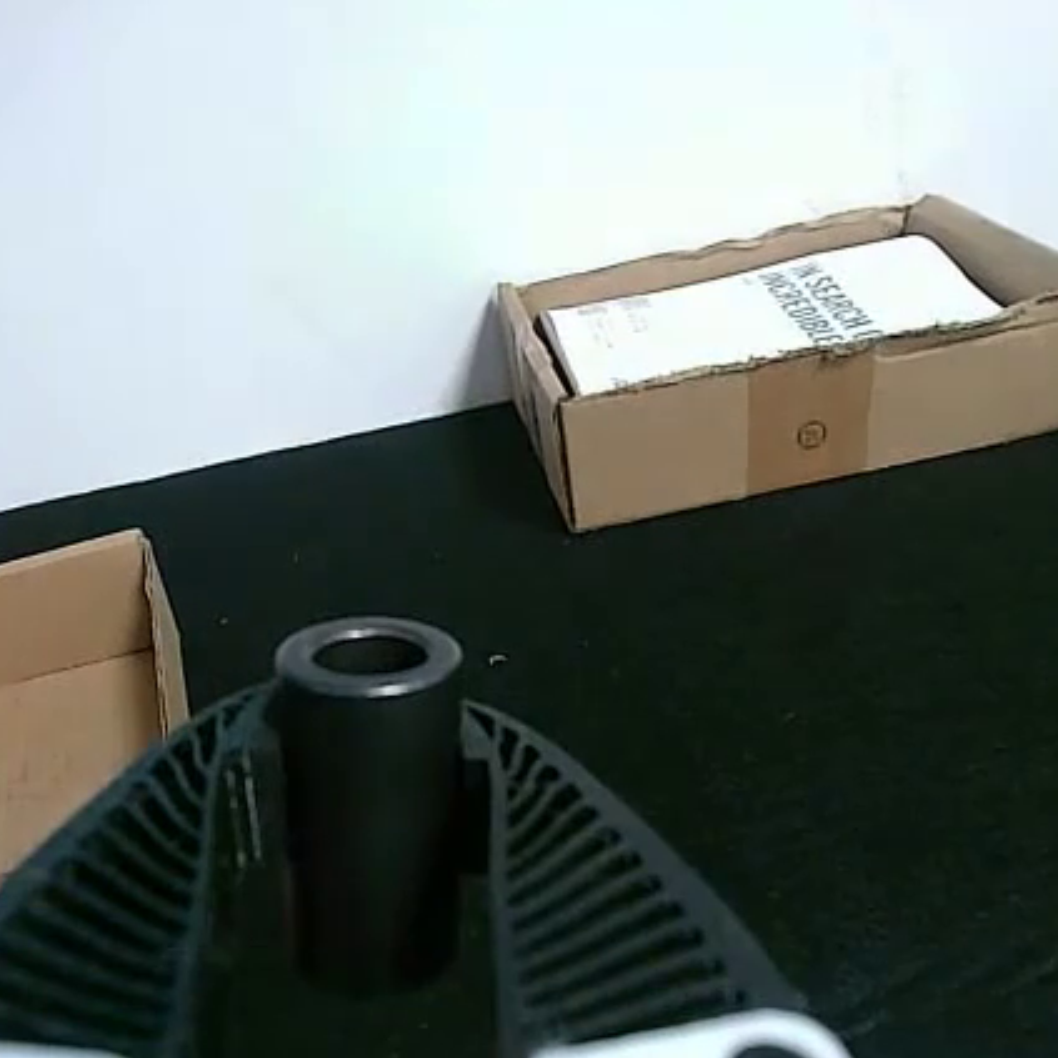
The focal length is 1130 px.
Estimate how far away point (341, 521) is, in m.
0.429
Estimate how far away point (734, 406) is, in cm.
36.9
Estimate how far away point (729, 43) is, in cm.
42.1
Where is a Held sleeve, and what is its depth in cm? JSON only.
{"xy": [366, 826], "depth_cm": 12.0}
